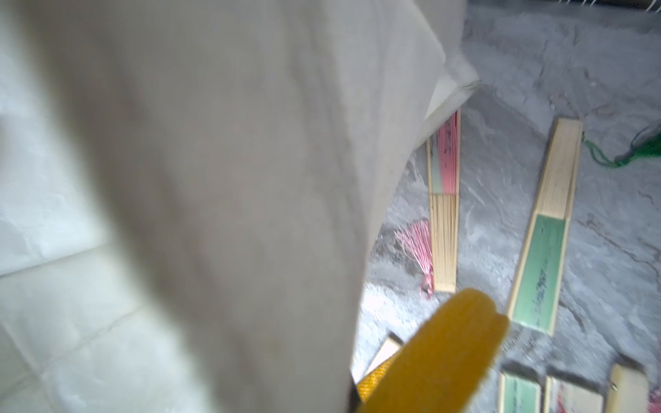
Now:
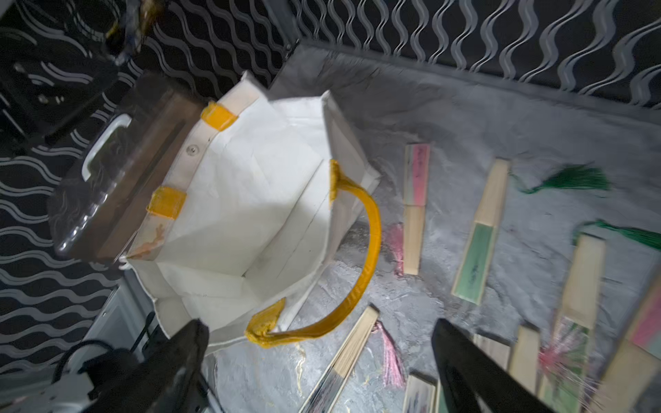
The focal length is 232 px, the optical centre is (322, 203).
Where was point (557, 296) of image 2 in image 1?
out of view
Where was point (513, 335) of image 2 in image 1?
[604, 376]
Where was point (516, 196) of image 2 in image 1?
[594, 172]
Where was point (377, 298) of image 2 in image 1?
[399, 325]
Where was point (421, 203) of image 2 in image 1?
[454, 189]
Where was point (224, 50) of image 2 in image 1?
out of view
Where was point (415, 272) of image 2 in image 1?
[451, 287]
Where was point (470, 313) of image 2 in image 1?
[535, 343]
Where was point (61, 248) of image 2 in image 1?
out of view
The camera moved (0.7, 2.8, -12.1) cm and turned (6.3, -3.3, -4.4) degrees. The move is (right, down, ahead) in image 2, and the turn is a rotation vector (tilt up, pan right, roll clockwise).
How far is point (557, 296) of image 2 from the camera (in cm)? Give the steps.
Same point in image 1: out of view, so can't triangulate
Estimated depth ~ 29.4 cm
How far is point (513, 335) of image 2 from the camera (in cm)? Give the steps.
Same point in image 1: (604, 376)
Lens distortion: small, but non-square pixels can throw off triangulation
Estimated depth ~ 29.7 cm
